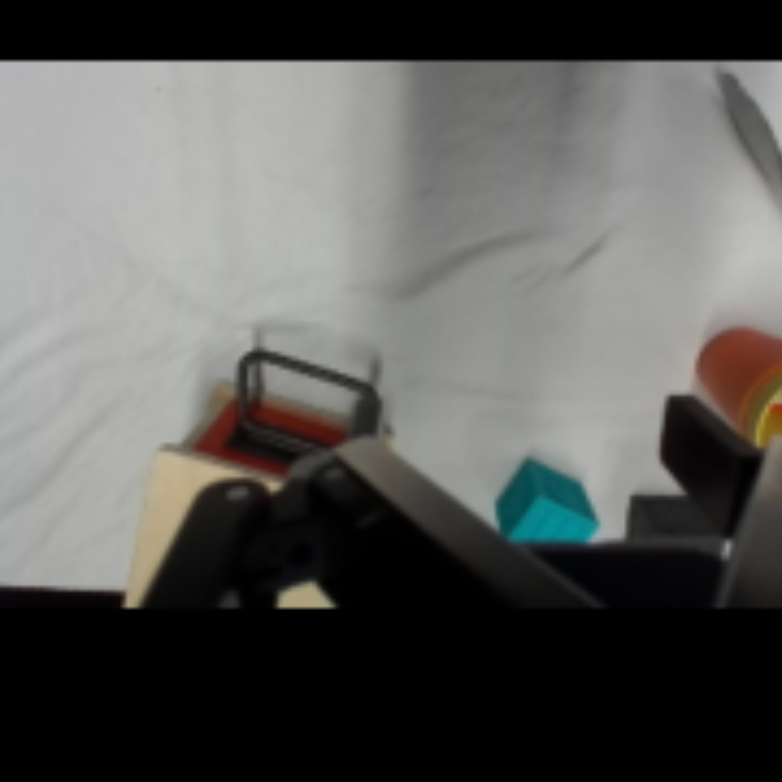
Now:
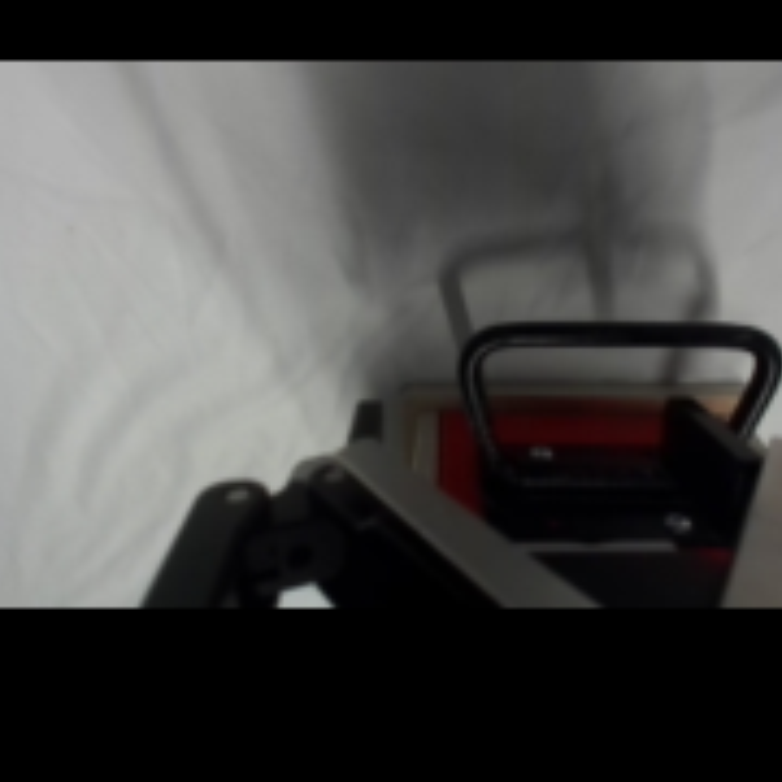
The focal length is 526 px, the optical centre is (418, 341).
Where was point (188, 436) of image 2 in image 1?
[84, 375]
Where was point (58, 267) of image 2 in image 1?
[57, 261]
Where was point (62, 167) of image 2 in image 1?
[86, 219]
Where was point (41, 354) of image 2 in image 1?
[21, 301]
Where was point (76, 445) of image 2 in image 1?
[10, 360]
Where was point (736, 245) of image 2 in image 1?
[388, 356]
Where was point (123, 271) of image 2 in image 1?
[92, 274]
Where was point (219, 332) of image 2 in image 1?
[129, 321]
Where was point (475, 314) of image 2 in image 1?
[264, 353]
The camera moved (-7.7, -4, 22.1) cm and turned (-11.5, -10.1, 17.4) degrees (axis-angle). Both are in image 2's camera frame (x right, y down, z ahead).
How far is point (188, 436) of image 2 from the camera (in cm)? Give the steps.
Match in image 1: (84, 375)
Lens distortion: small
Corrected for the turn = (84, 375) rotated by (11.5, 10.1, -17.4) degrees = (211, 348)
Parallax in y = 348 - 436 = -88 px
Pixels from centre = 348 - 341 = 7 px
Depth = (focal length · move down - pixels from centre · move ahead) / parallax = (526 · (-4) - 7 · 22.1) / (-88) = (-2104 - 154.7) / (-88) = -2258.7 / (-88) = 25.7 cm
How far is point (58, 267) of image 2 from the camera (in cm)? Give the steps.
Match in image 1: (57, 261)
Lens distortion: small
Corrected for the turn = (57, 261) rotated by (11.5, 10.1, -17.4) degrees = (149, 257)
Parallax in x = 149 - 58 = 91 px
Pixels from centre = 149 - 418 = -269 px
Depth = (focal length · move right - pixels from centre · move ahead) / parallax = (526 · (-7.7) - (-269) · 22.1) / 91 = (-4050.2 - (-5944.9)) / 91 = 1894.7 / 91 = 20.8 cm
